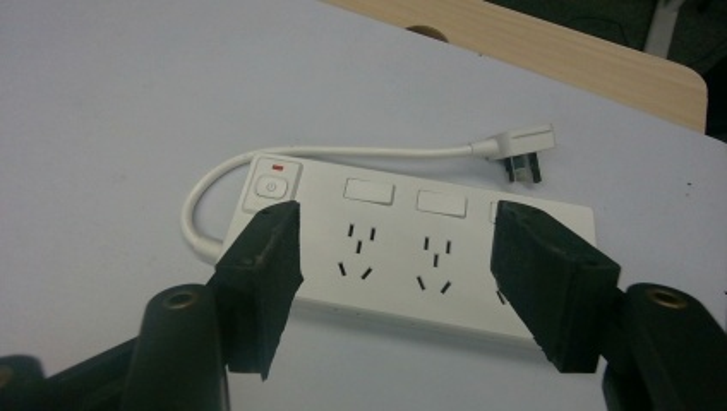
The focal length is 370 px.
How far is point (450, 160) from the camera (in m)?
0.265
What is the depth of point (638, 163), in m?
0.268
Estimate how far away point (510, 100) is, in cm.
28.9
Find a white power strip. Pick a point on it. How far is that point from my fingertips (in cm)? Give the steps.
Where the fingertips would meet: pixel (392, 226), depth ≈ 11.2 cm
White power strip: pixel (396, 230), depth ≈ 21.6 cm
Forward = object depth - fingertip depth = 21.6 - 11.2 = 10.4 cm
Right of the fingertips ≈ 1.1 cm
Down from the fingertips ≈ 0.8 cm
Distance = √(forward² + right² + down²) = √(10.4² + 1.1² + 0.8²) = 10.5 cm
